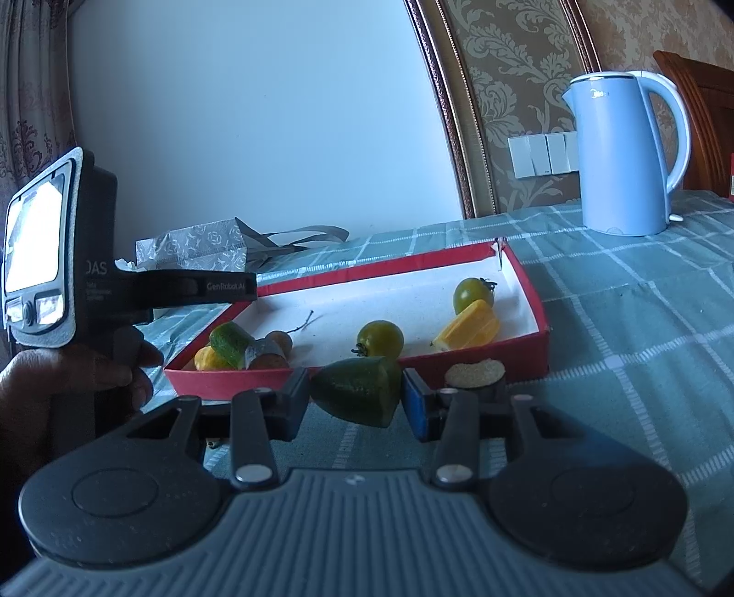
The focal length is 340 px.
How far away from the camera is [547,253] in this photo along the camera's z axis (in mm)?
379

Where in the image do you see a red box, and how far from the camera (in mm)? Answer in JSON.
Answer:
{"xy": [527, 353], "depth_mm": 189}

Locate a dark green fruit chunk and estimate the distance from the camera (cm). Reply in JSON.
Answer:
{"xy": [358, 394], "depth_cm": 12.6}

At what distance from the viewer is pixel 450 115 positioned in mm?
622

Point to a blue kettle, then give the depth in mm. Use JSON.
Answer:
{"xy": [624, 152], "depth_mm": 326}

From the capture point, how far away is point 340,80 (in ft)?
2.319

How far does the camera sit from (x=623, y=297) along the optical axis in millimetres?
237

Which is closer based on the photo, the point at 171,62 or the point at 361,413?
the point at 361,413

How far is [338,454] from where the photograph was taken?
18.9 cm

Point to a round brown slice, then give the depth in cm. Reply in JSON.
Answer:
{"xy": [475, 372], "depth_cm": 18.0}

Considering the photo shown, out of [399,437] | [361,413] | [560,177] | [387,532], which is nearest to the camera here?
[387,532]

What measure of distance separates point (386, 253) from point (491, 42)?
530mm

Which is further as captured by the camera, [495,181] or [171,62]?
[171,62]

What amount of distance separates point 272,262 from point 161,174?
1.928ft

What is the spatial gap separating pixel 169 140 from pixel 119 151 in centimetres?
26.2

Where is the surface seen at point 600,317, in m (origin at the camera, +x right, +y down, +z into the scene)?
(0.204, 0.021, 0.228)

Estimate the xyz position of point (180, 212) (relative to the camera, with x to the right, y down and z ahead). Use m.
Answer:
(-0.540, -0.249, 0.956)

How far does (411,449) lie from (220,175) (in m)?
0.916

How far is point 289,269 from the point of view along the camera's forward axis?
60.2 centimetres

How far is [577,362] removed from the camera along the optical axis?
0.194 m

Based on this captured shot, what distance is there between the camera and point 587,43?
0.471 m
